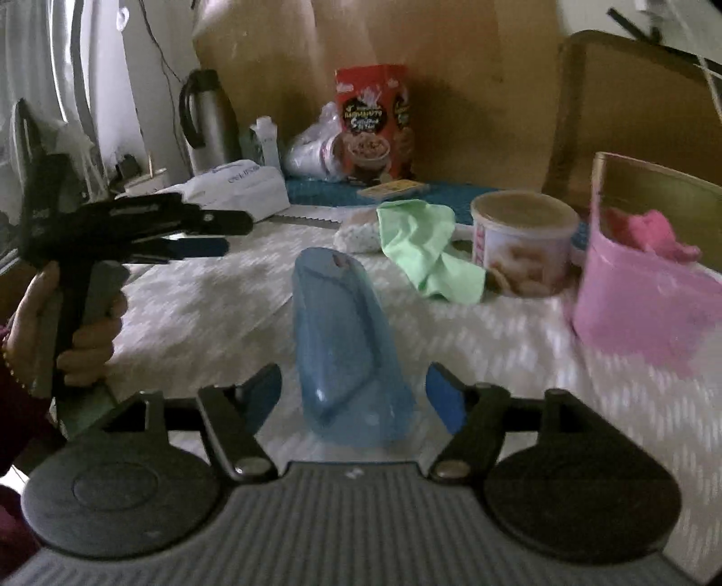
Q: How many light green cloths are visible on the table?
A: There is one light green cloth on the table.
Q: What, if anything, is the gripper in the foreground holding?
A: The gripper in the foreground does not appear to be holding anything, as its jaws are open.
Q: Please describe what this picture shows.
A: The picture shows a gripper's view of a table with a patterned white cover, bearing a translucent blue case, a green cloth, a round tub, a pink container and a red box, while a hand at the left holds a dark device.
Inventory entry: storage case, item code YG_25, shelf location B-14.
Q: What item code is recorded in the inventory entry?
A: YG_25
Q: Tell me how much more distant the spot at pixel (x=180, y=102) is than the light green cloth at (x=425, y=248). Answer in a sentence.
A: The camera's distance to the spot at pixel (x=180, y=102) is greater than its distance to the light green cloth at (x=425, y=248) by 9.2 in.
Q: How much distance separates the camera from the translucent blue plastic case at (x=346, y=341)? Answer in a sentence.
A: The translucent blue plastic case at (x=346, y=341) is at a depth of 5.6 in.
